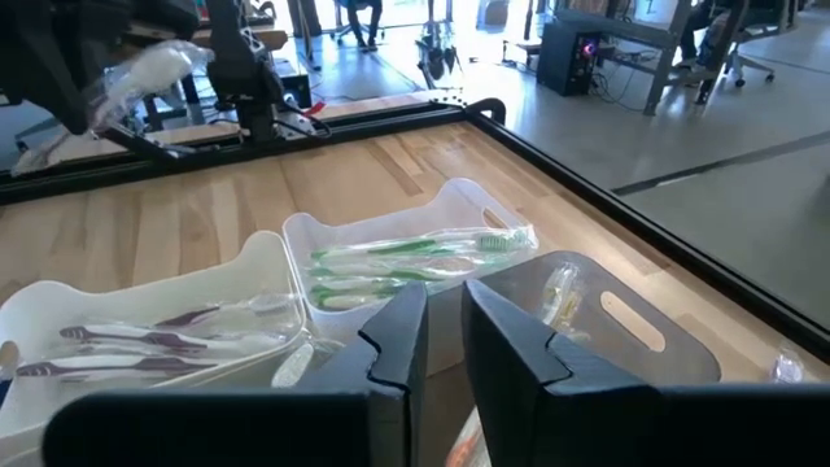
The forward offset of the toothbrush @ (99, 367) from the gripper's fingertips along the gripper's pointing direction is 14.1 cm.
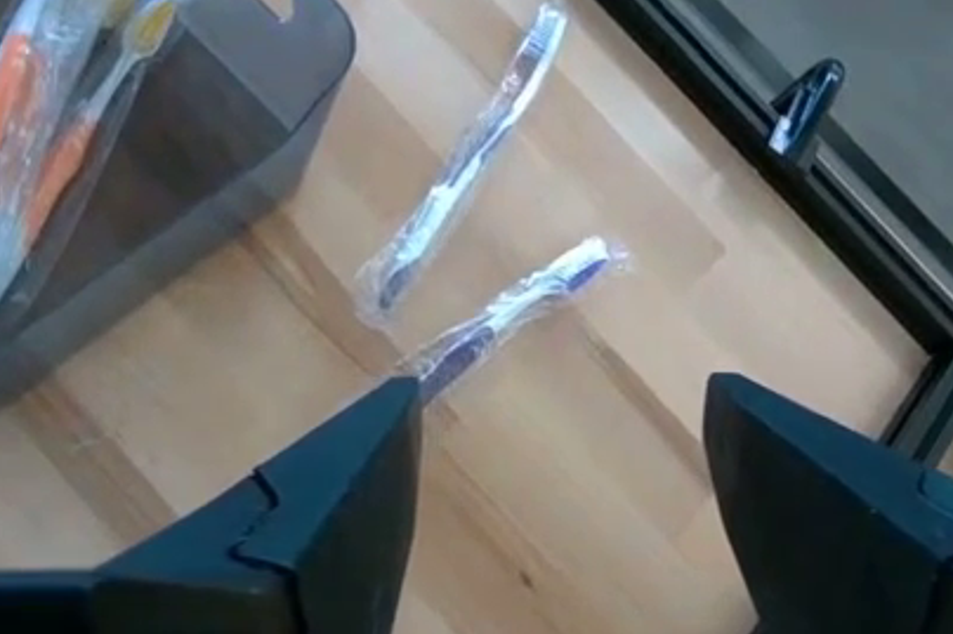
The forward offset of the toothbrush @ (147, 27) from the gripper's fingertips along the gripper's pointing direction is 20.7 cm.
